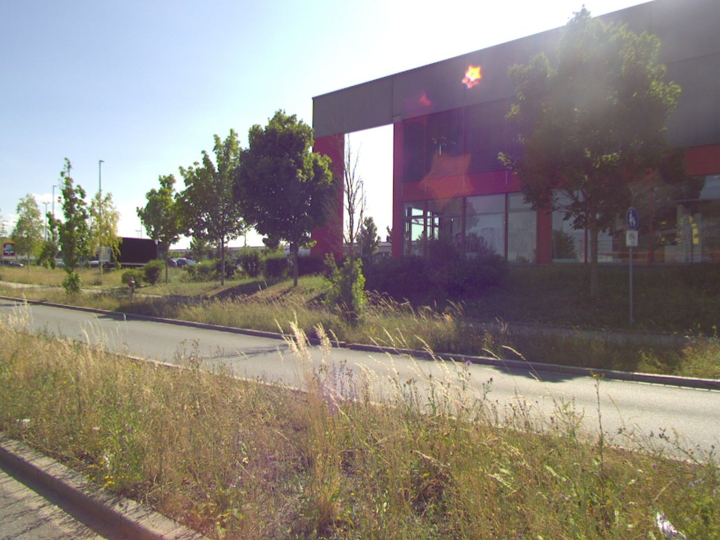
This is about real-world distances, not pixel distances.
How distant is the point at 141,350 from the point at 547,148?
1419cm

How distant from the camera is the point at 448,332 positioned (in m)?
11.8

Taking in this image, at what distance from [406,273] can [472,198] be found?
928 centimetres

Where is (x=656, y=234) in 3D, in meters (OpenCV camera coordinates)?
(11.95, -1.39, 20.81)

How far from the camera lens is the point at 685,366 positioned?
8.07 m

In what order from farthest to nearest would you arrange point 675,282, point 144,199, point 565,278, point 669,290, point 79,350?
point 144,199 > point 565,278 > point 675,282 > point 669,290 > point 79,350

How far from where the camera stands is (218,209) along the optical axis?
84.3ft

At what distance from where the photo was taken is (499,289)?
18.7 m

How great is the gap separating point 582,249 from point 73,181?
23891mm

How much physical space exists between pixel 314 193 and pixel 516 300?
976 cm

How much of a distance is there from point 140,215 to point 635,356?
2640 cm

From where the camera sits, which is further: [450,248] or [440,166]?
[440,166]

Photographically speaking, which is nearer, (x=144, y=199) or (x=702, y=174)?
(x=702, y=174)

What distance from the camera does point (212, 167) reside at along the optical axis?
2622 centimetres

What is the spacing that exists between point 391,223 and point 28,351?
2289 centimetres

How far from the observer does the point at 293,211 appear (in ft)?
71.5

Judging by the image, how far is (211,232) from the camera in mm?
24752

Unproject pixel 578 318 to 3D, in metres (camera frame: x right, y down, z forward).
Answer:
(6.40, 1.39, 15.08)

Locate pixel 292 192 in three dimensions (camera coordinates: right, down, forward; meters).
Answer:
(-2.87, -3.17, 21.08)

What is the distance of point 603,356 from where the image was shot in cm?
864

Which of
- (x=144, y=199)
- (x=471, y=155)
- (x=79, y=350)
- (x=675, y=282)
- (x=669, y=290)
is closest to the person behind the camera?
(x=79, y=350)

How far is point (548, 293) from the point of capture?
1762 cm
